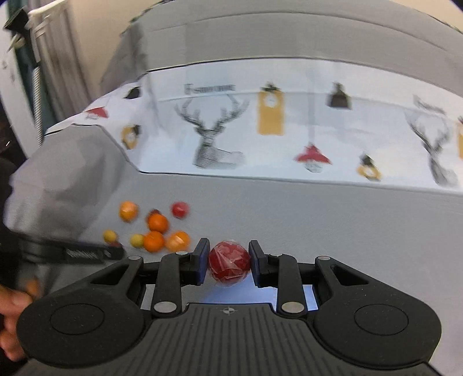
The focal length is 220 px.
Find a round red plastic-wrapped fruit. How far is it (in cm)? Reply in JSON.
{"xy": [229, 263], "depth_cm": 12.4}
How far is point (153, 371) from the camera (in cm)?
3.3
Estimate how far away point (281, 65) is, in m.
0.448
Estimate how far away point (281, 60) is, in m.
0.443
